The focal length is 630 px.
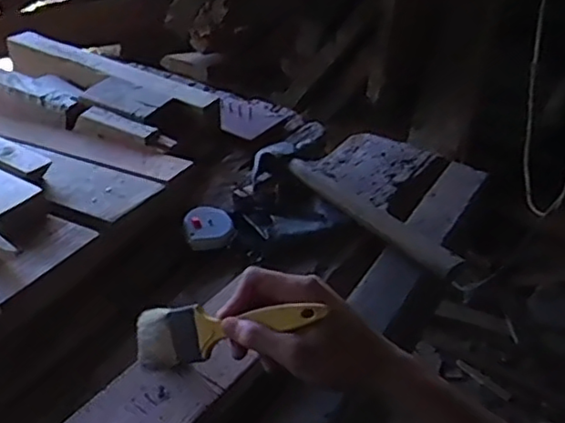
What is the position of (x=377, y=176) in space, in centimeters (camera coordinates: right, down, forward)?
(11.9, -4.5, 81.8)

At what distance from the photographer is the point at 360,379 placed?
0.466 meters

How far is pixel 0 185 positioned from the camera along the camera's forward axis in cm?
62.5

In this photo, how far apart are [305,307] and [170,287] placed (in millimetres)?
225

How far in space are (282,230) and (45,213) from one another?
0.849 ft

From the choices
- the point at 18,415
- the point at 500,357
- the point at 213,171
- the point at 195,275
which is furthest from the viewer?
the point at 500,357

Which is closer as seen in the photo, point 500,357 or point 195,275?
point 195,275

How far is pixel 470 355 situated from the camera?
4.841ft

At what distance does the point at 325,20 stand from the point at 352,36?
73 mm

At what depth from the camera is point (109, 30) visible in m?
1.966

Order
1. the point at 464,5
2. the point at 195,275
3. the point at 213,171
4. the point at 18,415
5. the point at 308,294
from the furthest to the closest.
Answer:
the point at 464,5, the point at 213,171, the point at 195,275, the point at 18,415, the point at 308,294

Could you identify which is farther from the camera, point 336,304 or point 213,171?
point 213,171

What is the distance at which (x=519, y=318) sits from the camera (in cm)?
152.3

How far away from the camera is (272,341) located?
463 mm

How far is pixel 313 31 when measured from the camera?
1539 mm

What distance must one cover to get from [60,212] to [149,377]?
224 mm

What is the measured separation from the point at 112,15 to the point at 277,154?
1378 millimetres

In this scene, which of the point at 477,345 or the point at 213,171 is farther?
the point at 477,345

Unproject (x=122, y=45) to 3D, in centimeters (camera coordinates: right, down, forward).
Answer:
(-52.3, -54.6, 202.6)

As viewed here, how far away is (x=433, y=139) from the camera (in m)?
1.643

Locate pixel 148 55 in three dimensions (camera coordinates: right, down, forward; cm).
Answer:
(-44.4, -51.9, 207.0)

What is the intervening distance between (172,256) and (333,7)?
0.995 meters

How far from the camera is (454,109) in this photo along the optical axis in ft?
5.073
